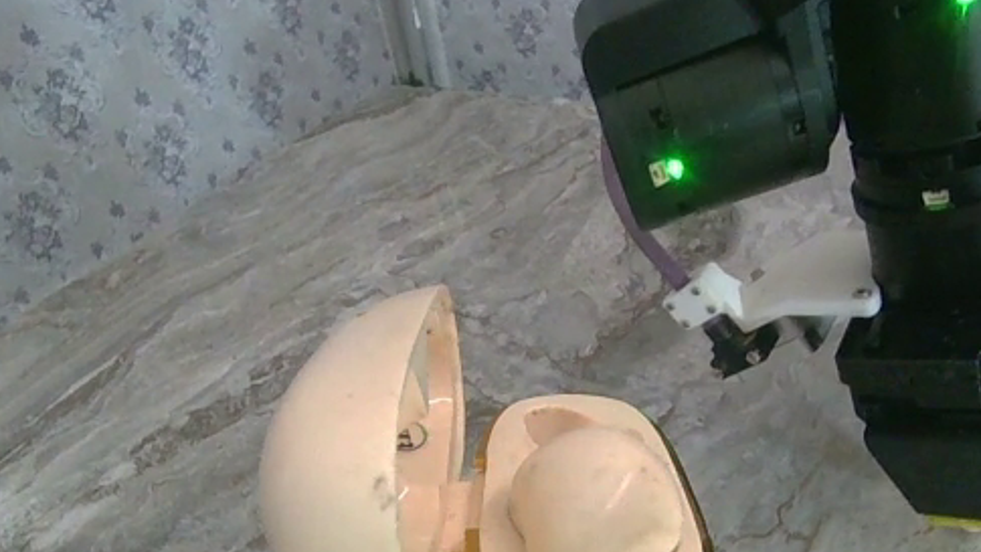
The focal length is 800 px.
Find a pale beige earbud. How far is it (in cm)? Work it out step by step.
Location: (597, 514)
Opposite edges: (521, 532), (679, 492)
Size in pixels = sqrt((679 - 521)^2 + (532 - 492)^2) = 163 px
Real size ≈ 1.5 cm
Distance from the camera = focal length * real size / size in pixels = 800 * 1.5 / 163 = 7.4 cm
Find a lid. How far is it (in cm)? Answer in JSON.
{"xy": [365, 504], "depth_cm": 6.8}
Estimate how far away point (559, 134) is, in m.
0.660
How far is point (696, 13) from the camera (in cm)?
19.4
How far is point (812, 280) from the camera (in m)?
0.253
